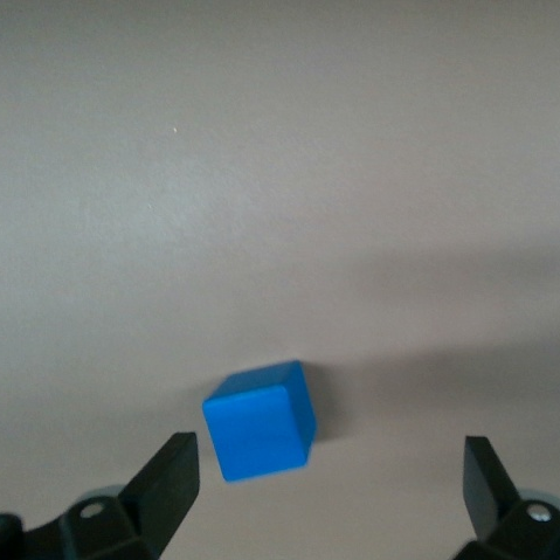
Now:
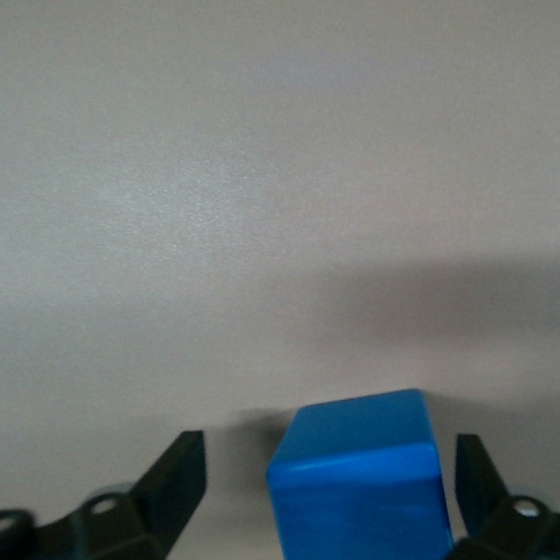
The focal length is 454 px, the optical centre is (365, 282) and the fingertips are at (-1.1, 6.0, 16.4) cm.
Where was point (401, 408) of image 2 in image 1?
[282, 370]
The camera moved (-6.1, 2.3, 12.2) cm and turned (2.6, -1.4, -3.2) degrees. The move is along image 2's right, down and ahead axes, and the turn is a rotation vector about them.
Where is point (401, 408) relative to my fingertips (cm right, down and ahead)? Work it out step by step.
Match in image 1: (282, 370)
Lens distortion: small
Corrected for the turn = (282, 370) rotated by (-2.6, 1.4, 3.2) degrees = (287, 387)
Parallax in x = 287 − 401 = -114 px
Pixels from centre = 287 − 365 = -78 px
Depth = (focal length × move right − pixels from centre × move ahead) / parallax = (454 × (-6.1) − (-78) × 12.2) / (-114) = (-2769.4 − (-951.6)) / (-114) = -1817.8 / (-114) = 15.9 cm
Right of the camera = (x − centre x) × depth / focal length = (401 − 365) × 15.9 / 454 = 1.3 cm
Down from the camera = (y − centre y) × depth / focal length = (408 − 282) × 15.9 / 454 = 4.4 cm
Offset = (right, down, depth) − fingertips = (1.3, 4.4, 15.9) − (-1.1, 6.0, 16.4) = (2.4, -1.6, -0.5) cm
Between the fingers? maybe
